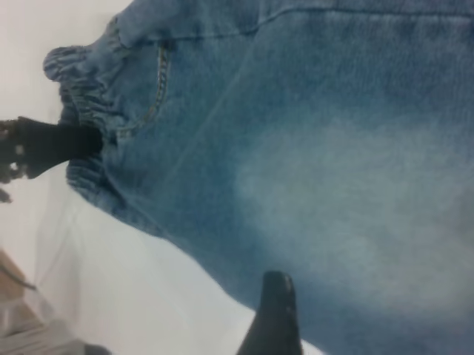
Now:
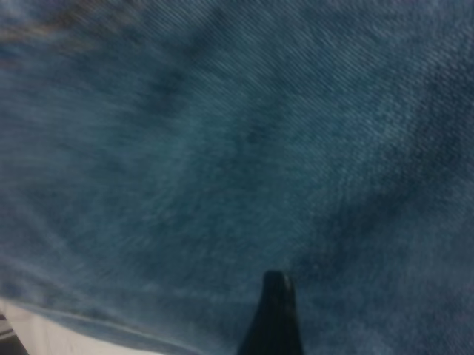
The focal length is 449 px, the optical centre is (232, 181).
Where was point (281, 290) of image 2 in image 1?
on the gripper
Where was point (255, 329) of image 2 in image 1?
on the gripper
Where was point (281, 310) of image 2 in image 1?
on the gripper
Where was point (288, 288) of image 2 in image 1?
on the gripper
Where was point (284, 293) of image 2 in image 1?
on the gripper
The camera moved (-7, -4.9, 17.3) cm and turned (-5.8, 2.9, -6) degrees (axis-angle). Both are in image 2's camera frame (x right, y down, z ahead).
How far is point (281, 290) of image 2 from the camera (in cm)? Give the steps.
In image 1: it moves with the camera, so can't triangulate
Depth by eye ≈ 11.2 cm
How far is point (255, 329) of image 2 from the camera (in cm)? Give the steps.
In image 1: it moves with the camera, so can't triangulate
Depth by eye ≈ 9.4 cm
